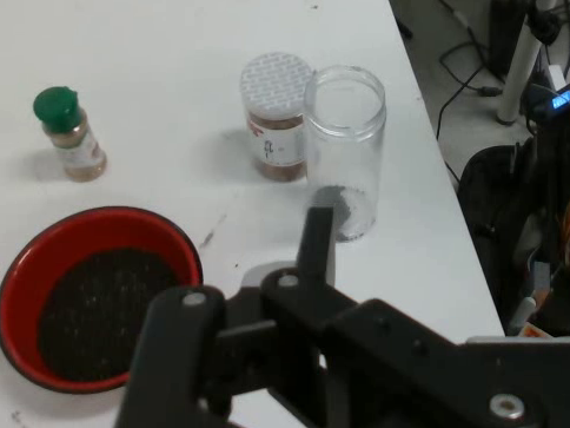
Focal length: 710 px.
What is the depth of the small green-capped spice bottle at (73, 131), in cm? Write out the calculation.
Physical span: about 3.4 cm
Edge pixels: (52, 143), (87, 125)
Span in pixels = sqrt((87 - 52)^2 + (143 - 125)^2) = 39 px
Distance = focal length * physical span / span in pixels = 710 * 3.4 / 39 = 61.9 cm
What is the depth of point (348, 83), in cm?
55.0
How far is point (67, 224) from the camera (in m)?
0.59
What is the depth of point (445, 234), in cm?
67.0
